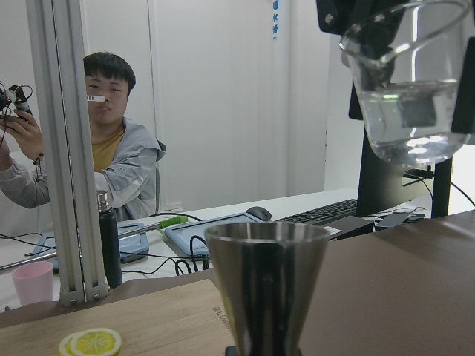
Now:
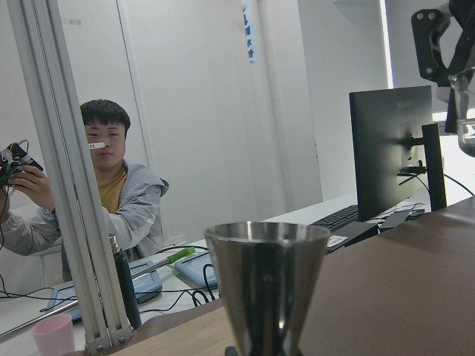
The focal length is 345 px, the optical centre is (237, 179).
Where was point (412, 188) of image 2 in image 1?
[415, 191]
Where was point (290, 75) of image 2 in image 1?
[312, 57]
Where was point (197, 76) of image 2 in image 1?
[217, 44]
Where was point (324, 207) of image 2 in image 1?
[324, 196]
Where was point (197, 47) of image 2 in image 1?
[222, 13]
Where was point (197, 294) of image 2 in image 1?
[180, 263]
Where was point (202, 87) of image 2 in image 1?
[220, 57]
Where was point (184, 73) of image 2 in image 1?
[204, 39]
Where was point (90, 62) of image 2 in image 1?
[110, 13]
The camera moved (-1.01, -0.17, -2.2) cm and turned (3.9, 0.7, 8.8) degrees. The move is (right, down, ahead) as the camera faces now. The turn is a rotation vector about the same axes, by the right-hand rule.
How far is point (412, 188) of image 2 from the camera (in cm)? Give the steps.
Same point in image 1: (415, 191)
Lens distortion: small
Corrected for the turn = (415, 191) rotated by (-3.9, -0.7, -8.8) degrees = (412, 187)
Parallax in y = 187 − 188 = -1 px, too small to triangulate
Estimated depth ≈ 103.0 cm
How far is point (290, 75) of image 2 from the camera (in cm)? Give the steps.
Same point in image 1: (312, 57)
Lens distortion: small
Corrected for the turn = (312, 57) rotated by (-3.9, -0.7, -8.8) degrees = (289, 74)
Parallax in x = 289 − 290 = -1 px, too small to triangulate
Estimated depth ≈ 234.7 cm
